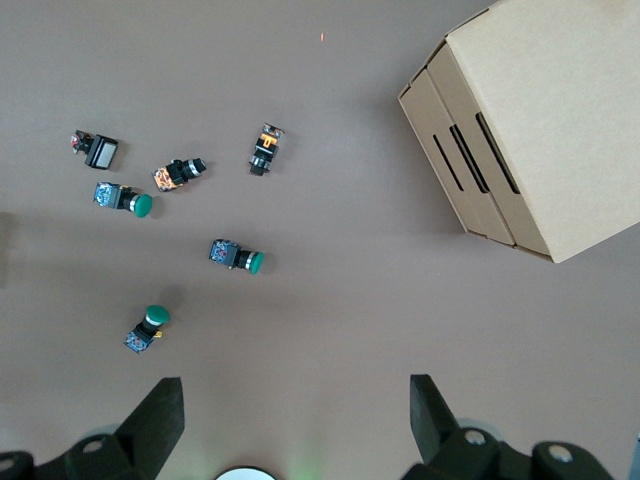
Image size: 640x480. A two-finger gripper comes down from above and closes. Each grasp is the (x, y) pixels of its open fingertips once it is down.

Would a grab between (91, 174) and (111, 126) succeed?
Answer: Yes

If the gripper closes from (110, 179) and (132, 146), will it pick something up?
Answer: No

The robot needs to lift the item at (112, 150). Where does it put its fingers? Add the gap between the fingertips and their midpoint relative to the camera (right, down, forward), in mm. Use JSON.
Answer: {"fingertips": [[85, 146], [128, 160]], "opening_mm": 70, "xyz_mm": [-340, -139, 605]}

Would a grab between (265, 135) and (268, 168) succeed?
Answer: No

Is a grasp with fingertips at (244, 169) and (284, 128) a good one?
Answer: Yes

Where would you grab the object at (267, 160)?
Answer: [[251, 145], [282, 157]]

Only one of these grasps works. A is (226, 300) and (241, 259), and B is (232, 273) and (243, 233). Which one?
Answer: B

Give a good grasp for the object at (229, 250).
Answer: [[233, 270], [243, 238]]

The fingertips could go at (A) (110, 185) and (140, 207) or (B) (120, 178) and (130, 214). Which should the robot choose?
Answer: B

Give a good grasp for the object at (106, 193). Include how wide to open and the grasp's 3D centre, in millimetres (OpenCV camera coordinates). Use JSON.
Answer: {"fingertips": [[123, 214], [131, 181]], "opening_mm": 55, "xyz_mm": [-311, -69, 615]}

